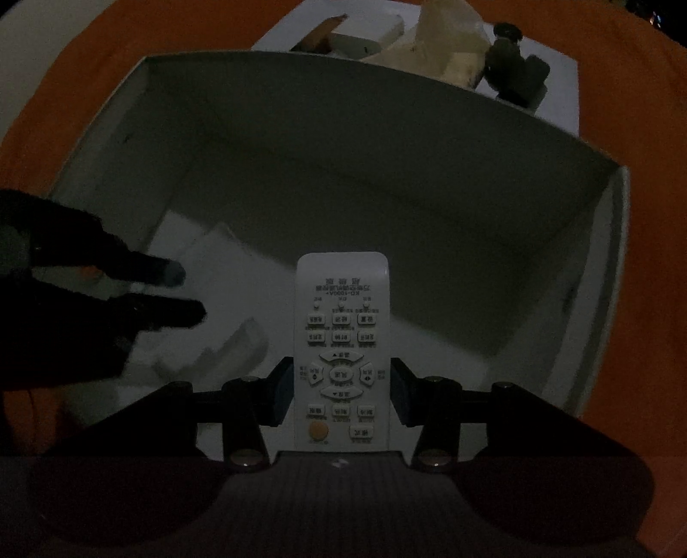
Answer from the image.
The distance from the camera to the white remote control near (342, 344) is 12.7 cm.
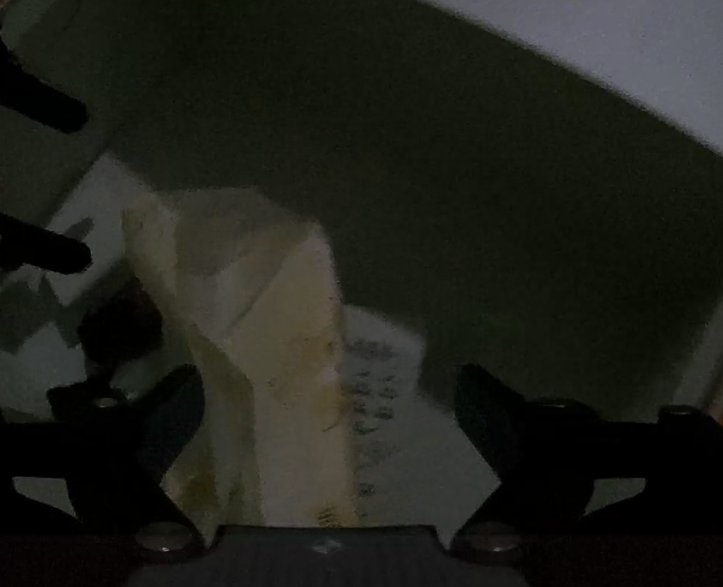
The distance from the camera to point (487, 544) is 6.1 cm.
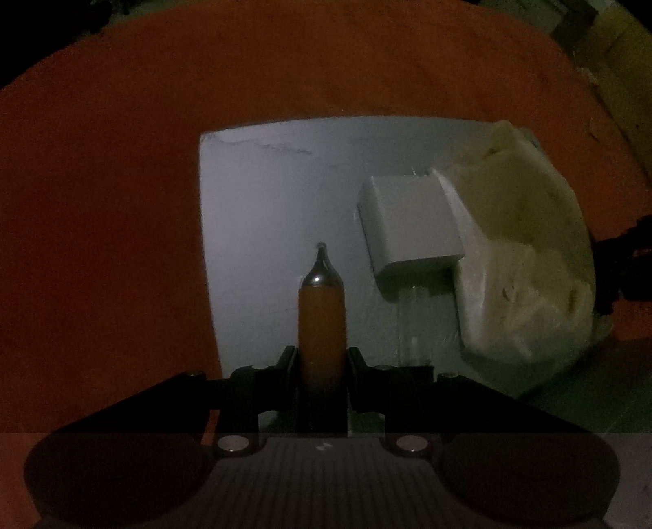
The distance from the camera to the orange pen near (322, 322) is 13.4 cm.
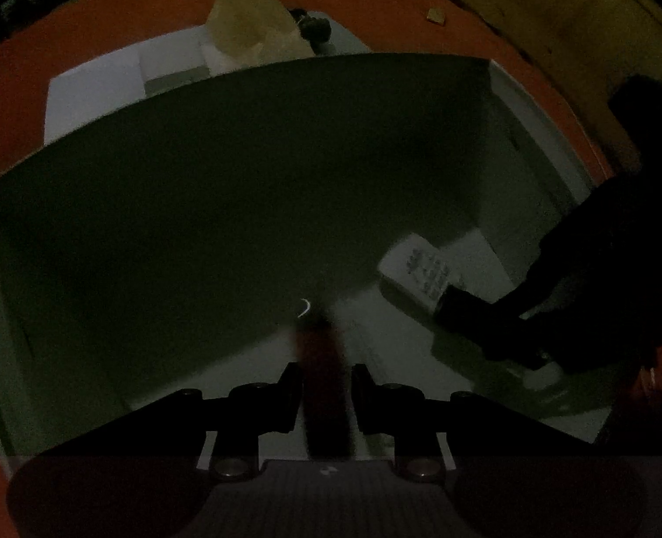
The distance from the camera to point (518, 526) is 3.4 cm.
